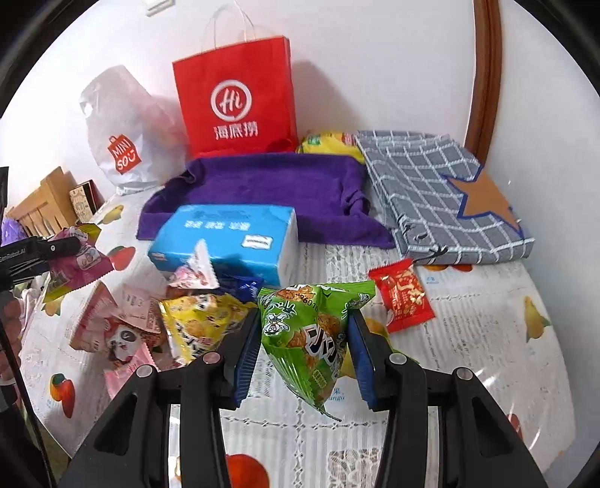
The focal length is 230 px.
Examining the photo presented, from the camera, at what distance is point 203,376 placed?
0.063 metres

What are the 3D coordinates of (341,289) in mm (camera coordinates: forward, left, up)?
(114, -18, -17)

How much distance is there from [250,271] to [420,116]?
54.8cm

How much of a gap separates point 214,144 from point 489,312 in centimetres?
54.6

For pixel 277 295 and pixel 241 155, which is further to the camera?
pixel 241 155

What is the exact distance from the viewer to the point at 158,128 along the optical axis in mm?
367

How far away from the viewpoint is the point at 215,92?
333 mm

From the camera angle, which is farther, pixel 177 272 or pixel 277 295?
pixel 177 272

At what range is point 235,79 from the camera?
1.032 ft

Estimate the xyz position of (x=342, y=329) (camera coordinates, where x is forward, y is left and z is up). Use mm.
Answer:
(104, -18, -34)

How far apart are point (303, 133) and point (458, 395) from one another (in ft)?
1.858

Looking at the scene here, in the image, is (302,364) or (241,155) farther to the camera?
(241,155)

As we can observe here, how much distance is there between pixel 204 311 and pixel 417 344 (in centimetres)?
19.0

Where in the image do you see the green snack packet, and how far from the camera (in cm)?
(311,330), 9.0 cm

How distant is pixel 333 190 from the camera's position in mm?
360

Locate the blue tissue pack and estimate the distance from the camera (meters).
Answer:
(228, 240), 0.211 meters

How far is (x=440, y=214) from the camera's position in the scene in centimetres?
28.6

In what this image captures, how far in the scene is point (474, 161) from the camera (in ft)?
1.154

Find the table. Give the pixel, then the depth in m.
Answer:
(468, 338), 0.183 m

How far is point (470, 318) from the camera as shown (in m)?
0.199
